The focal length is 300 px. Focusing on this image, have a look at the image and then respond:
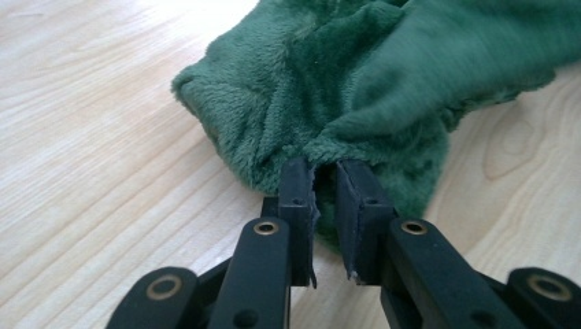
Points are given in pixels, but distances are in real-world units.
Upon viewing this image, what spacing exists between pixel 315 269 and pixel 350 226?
0.048 meters

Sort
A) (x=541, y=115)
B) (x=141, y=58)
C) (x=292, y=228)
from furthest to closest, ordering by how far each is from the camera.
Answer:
(x=141, y=58) → (x=541, y=115) → (x=292, y=228)

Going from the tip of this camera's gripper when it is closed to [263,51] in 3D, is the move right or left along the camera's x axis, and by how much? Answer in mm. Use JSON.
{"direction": "left", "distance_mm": 19}

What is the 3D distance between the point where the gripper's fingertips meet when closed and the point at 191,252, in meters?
0.062

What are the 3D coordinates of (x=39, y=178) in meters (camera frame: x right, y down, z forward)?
(-0.123, 0.007, 0.144)

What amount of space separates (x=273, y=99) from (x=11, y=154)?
146mm

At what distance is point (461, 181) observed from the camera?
0.460ft

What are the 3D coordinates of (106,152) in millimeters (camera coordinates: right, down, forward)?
(-94, -6, 150)

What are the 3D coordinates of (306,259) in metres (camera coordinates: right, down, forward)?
(0.004, 0.025, 0.078)

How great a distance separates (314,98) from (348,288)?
0.251 feet

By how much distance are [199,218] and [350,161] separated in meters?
0.076

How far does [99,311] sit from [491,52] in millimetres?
166

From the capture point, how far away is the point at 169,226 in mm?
132

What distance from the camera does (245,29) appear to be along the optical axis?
0.113 metres

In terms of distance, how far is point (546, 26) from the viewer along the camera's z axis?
8.5 centimetres

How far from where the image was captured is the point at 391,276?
7.2 centimetres

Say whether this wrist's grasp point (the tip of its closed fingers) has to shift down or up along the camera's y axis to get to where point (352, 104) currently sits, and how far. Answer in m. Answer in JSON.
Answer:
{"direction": "up", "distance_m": 0.028}

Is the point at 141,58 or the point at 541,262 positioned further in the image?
the point at 141,58

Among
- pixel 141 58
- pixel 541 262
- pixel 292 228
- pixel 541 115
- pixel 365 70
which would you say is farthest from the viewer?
pixel 141 58

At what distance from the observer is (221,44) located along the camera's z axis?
111 millimetres

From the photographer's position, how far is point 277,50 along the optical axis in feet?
0.331

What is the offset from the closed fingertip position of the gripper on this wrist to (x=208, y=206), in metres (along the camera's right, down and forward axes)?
(-0.047, 0.012, 0.023)

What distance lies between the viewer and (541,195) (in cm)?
13.6

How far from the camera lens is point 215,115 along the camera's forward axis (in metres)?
0.101

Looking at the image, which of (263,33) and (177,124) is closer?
(263,33)

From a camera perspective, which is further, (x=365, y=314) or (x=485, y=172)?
(x=485, y=172)

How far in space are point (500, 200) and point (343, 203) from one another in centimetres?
9.4
